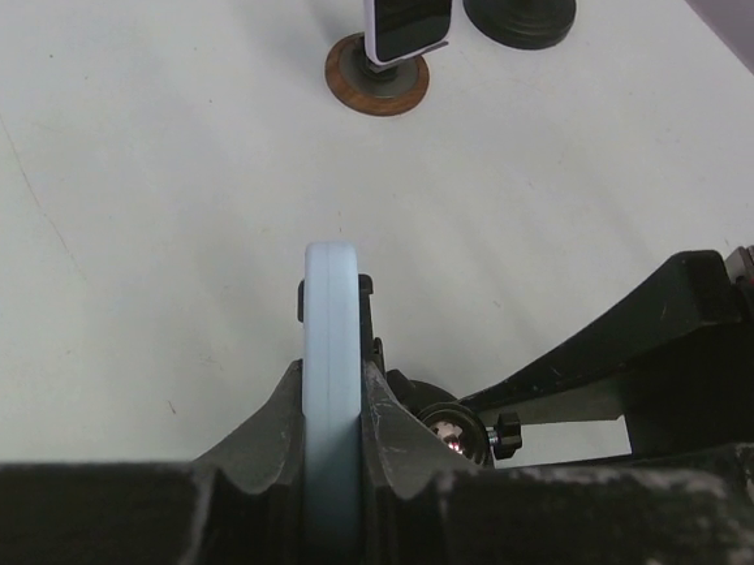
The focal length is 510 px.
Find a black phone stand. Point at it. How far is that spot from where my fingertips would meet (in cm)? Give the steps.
Where the fingertips would meet: at (335, 361), depth ≈ 14.9 cm
Black phone stand: at (521, 16), depth ≈ 48.3 cm
Forward = object depth - fingertip depth = 48.3 - 14.9 = 33.4 cm
Right of the fingertips ≈ 17.4 cm
Down from the fingertips ≈ -29.0 cm
Distance = √(forward² + right² + down²) = √(33.4² + 17.4² + (-29.0)²) = 47.5 cm
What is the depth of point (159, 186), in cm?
39.2
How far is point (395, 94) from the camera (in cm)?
43.9
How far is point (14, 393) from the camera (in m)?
0.326
